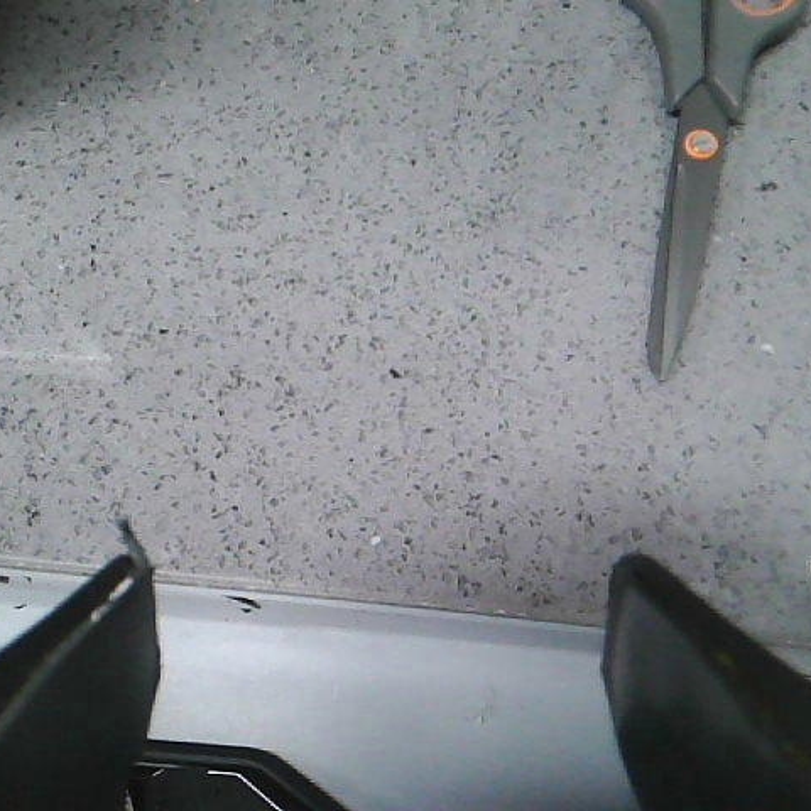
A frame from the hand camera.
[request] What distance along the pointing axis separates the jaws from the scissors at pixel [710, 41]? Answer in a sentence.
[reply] The axial distance from the jaws to the scissors at pixel [710, 41] is 20.9 cm.
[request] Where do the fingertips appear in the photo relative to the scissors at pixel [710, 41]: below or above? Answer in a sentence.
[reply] The fingertips appear below the scissors at pixel [710, 41] in the photo.
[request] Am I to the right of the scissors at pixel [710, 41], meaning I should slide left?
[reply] No.
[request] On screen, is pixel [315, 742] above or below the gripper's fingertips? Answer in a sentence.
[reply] In the image, pixel [315, 742] is below the gripper's fingertips.
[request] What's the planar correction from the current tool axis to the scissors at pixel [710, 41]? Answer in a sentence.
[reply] Aligning the claw with the scissors at pixel [710, 41] in the end effector's frame takes 11.2 cm right and 8.2 cm up.
